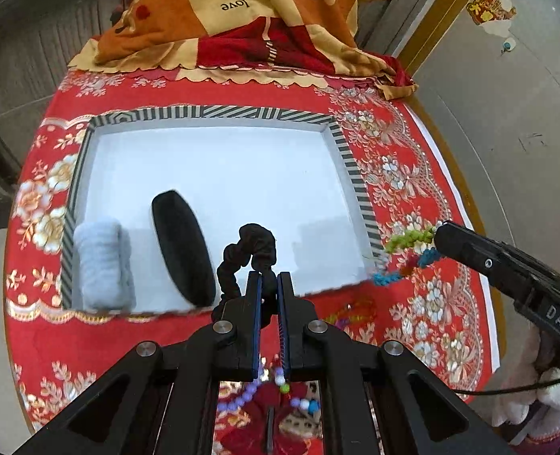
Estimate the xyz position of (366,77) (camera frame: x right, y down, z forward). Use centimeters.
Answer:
(20.1, -33.6, 46.0)

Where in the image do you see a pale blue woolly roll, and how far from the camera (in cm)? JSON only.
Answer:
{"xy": [104, 264], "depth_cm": 17.0}

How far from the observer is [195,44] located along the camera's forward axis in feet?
1.03

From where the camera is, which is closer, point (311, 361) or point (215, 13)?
point (311, 361)

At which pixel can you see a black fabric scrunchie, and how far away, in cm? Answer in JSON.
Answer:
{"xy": [245, 256], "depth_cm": 13.7}

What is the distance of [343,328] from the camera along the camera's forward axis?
24.9cm

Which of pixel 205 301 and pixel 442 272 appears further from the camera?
pixel 442 272

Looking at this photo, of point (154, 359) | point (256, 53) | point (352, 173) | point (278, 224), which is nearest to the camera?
point (154, 359)

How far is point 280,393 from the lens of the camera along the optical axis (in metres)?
0.19

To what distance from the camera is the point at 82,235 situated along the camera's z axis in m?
0.17

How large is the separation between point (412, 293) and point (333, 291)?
0.13m

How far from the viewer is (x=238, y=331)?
0.262 ft

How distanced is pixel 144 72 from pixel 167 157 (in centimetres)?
20.0

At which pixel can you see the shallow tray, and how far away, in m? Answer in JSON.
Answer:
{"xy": [354, 168], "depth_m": 0.296}

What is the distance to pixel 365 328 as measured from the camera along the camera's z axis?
0.849ft

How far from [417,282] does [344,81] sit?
16.25 inches

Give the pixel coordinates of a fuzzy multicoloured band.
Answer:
(410, 250)

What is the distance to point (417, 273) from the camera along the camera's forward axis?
1.022ft

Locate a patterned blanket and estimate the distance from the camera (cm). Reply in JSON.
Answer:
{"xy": [238, 20], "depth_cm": 34.5}

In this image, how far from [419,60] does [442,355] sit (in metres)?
0.92

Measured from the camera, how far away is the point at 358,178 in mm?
292

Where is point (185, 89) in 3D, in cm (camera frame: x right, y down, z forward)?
(-14.1, -21.0, 31.3)
